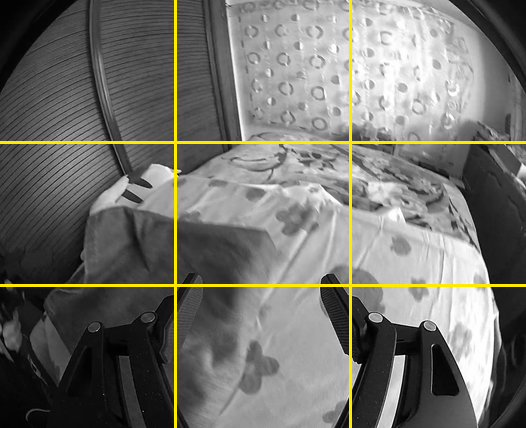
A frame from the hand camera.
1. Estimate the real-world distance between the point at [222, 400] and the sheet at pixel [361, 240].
Estimated: 0.311 meters.
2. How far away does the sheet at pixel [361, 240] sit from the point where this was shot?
I'd say 0.320 meters.
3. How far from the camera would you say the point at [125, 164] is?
0.707 meters.
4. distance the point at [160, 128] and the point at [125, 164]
About 0.257 meters apart.
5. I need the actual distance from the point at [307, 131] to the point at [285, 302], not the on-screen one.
Somewhere around 2.019 meters.
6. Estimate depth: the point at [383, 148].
The depth is 1.446 meters.
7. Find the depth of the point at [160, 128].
It's 0.828 meters away.
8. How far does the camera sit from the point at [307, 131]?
About 1.898 meters from the camera.
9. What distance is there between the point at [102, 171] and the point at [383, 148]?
Roughly 1.928 meters in a straight line.
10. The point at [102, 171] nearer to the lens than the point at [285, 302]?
No
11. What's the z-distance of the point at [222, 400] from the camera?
It's 0.165 meters away.
